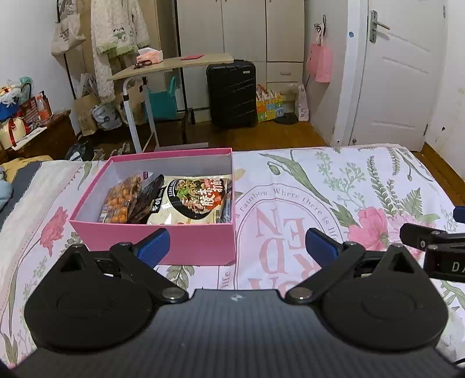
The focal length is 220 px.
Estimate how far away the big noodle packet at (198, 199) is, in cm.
38.7
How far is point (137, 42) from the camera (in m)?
1.256
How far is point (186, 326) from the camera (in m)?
0.045
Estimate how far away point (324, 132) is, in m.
1.544
